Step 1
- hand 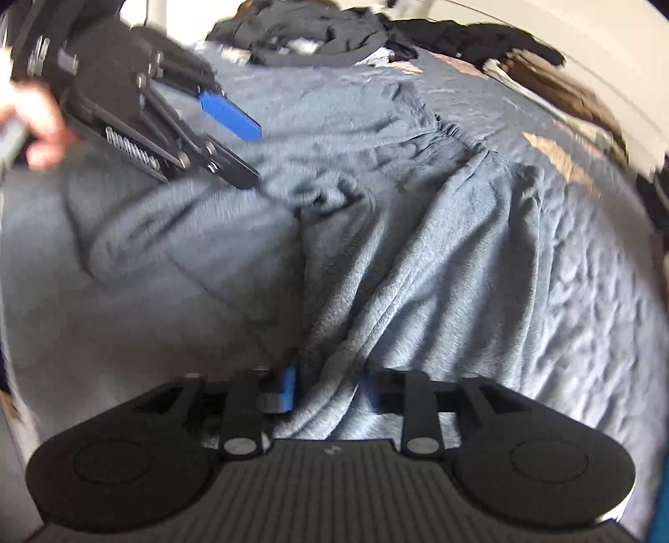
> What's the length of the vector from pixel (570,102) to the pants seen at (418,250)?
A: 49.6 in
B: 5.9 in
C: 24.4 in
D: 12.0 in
A: 49.6 in
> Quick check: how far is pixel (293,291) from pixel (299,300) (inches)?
0.3 in.
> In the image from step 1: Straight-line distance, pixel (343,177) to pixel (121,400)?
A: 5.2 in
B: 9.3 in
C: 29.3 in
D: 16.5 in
B: 9.3 in
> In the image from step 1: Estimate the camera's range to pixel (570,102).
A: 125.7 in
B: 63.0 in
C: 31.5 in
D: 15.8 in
C: 31.5 in
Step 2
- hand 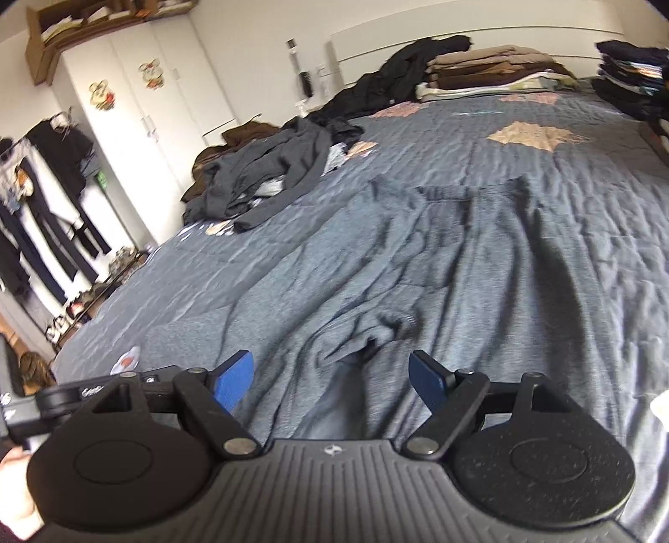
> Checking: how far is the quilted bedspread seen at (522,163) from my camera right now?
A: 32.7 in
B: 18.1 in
B: 18.1 in
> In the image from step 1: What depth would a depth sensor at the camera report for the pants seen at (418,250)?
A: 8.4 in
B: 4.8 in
A: 8.4 in
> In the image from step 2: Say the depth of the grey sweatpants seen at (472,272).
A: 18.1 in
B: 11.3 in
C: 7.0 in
B: 11.3 in
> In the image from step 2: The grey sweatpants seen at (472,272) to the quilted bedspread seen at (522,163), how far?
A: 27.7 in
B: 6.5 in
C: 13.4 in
C: 13.4 in
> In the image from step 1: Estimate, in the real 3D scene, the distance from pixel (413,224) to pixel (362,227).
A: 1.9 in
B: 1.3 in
A: 1.9 in
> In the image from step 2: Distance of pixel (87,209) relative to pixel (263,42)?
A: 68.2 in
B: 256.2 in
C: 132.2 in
A: 68.2 in
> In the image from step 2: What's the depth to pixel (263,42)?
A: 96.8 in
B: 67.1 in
B: 67.1 in
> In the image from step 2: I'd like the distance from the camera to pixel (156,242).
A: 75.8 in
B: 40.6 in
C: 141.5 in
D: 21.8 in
A: 75.8 in
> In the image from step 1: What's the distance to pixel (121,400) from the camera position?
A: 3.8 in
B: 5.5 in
B: 5.5 in
